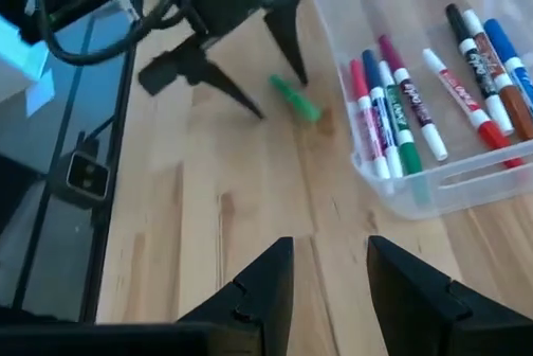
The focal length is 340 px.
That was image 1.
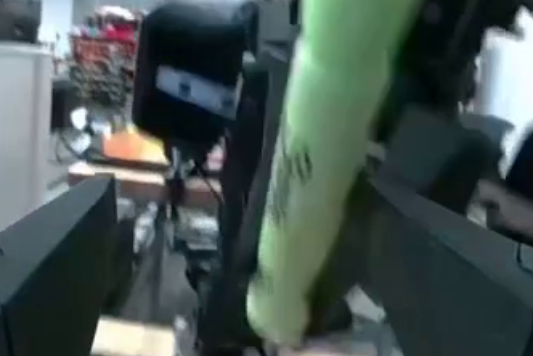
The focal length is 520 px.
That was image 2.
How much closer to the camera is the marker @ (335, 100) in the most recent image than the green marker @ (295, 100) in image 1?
0.237 m
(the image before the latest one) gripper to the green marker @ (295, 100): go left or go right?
Left
